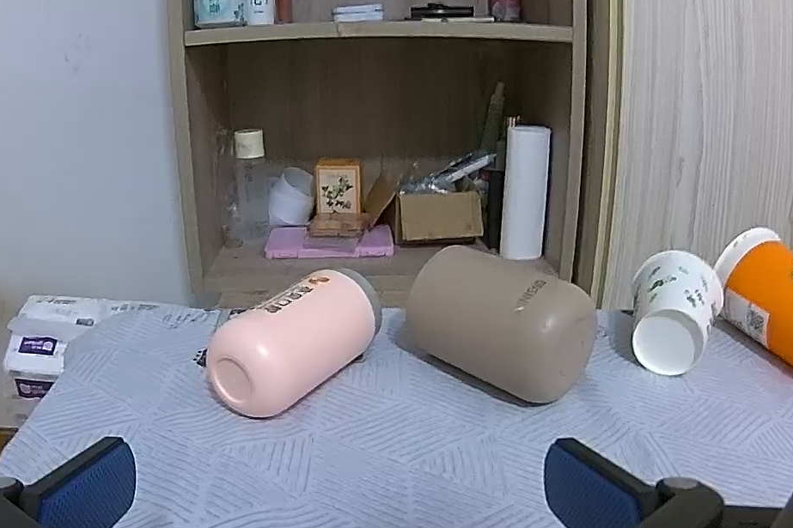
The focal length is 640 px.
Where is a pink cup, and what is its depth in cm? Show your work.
Pixel: (283, 347)
Opposite edges: (267, 300), (322, 382)
Span in the image = √((322 - 267)² + (382 - 300)²) = 99 px
Real span ≈ 5.8 cm
Distance from the camera = focal length · real span / span in the image = 640 · 5.8 / 99 = 37.5 cm
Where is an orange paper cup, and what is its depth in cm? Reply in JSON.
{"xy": [780, 300], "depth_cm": 38.5}
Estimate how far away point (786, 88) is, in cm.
61.4
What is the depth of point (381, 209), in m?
0.900
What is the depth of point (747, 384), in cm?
37.5
